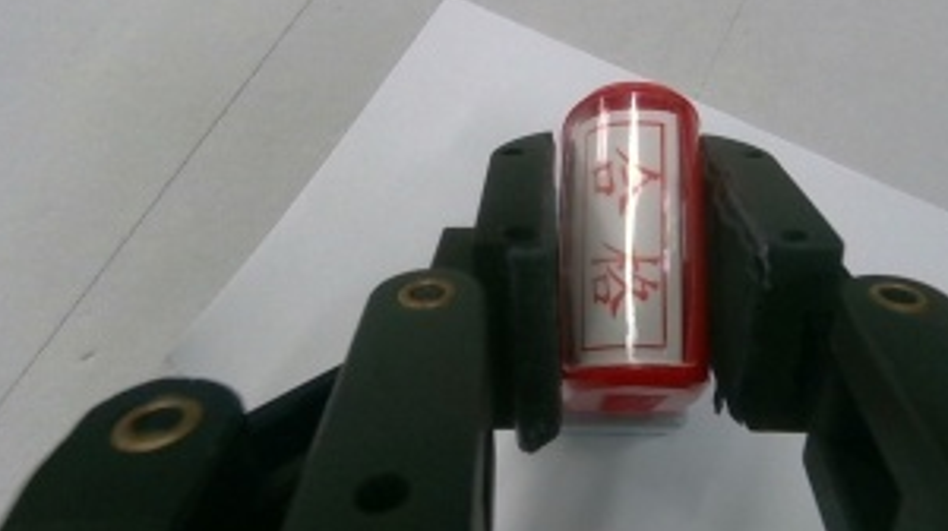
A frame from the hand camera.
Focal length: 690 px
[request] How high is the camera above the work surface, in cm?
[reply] The camera is 13.3 cm above the work surface.
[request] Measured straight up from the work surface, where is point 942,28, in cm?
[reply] Point 942,28 is 0.0 cm above the work surface.
